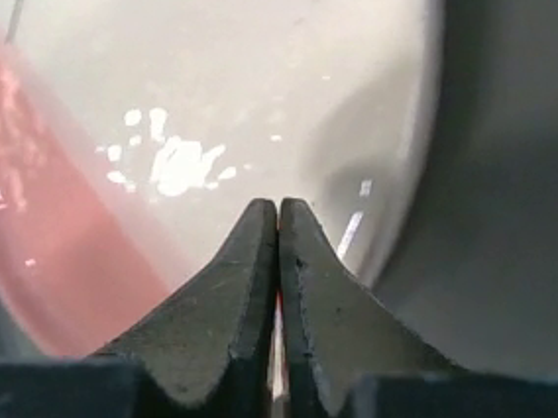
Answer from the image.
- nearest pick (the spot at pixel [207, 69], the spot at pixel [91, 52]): the spot at pixel [207, 69]
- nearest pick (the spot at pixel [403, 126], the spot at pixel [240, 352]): the spot at pixel [240, 352]
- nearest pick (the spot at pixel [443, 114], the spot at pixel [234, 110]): the spot at pixel [443, 114]
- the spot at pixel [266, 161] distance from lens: 17.3 cm
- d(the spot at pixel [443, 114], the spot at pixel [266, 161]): 4.4 cm
